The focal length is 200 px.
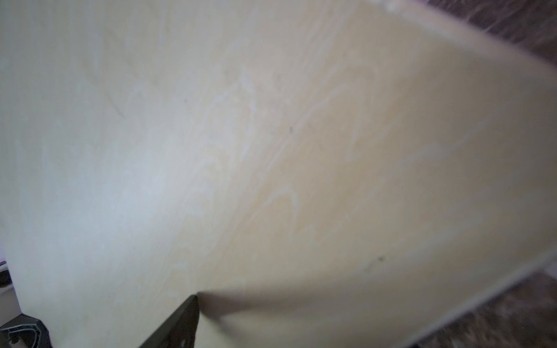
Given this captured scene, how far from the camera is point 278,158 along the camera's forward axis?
62mm

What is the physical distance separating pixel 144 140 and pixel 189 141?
27mm

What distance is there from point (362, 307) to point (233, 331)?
0.214 ft

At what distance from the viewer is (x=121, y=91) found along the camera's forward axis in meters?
0.084

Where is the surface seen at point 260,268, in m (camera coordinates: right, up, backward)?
(-0.007, -0.038, -0.085)

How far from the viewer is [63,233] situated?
0.444 ft

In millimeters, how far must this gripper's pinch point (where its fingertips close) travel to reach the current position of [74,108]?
133

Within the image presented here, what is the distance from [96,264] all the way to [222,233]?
0.110 meters

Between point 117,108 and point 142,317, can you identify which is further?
point 142,317

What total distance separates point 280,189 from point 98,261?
0.141 meters

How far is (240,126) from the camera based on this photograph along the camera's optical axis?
0.064 m

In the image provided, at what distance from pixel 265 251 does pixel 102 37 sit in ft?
0.355

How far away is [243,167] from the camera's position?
0.068 meters

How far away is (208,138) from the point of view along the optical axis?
0.232 ft

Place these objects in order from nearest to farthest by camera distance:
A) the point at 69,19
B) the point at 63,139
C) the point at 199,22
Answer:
the point at 199,22 → the point at 69,19 → the point at 63,139

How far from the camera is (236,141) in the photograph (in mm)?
66

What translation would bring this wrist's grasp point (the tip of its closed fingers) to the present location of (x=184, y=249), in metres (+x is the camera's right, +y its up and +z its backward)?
(-0.046, 0.016, -0.001)

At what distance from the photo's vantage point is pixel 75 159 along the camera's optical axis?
0.357 ft

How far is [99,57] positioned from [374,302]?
0.488 ft

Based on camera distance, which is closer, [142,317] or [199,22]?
[199,22]

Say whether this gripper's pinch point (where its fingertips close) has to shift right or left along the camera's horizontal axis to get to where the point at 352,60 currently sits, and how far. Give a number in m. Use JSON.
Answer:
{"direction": "right", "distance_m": 0.019}

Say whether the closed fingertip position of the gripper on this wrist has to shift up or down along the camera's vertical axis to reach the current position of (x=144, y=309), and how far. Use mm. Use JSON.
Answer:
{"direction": "down", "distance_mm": 28}

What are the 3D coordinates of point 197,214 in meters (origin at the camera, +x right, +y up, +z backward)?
(-0.034, -0.016, -0.085)

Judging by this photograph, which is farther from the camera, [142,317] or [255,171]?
[142,317]

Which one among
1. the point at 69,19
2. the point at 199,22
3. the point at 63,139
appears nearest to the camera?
the point at 199,22

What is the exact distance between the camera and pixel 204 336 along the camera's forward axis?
0.353ft

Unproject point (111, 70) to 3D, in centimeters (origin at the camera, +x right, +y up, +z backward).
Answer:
(-7.1, 4.2, -8.4)
